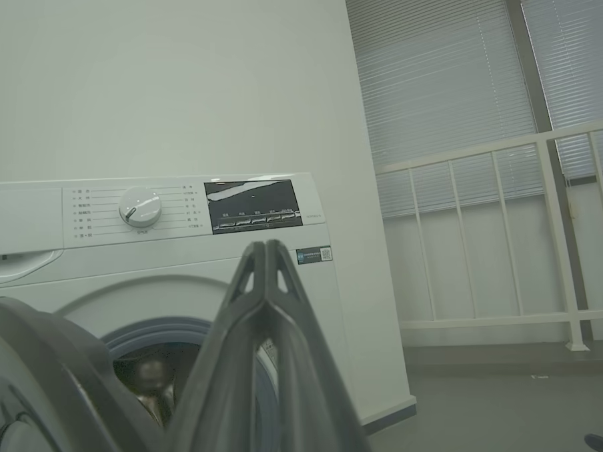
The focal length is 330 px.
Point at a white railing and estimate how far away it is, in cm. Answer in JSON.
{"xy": [569, 317], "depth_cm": 156.4}
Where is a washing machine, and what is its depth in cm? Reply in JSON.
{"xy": [109, 252], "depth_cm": 44.1}
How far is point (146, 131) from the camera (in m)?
1.02
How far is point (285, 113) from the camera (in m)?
1.23
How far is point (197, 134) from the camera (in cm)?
105.9
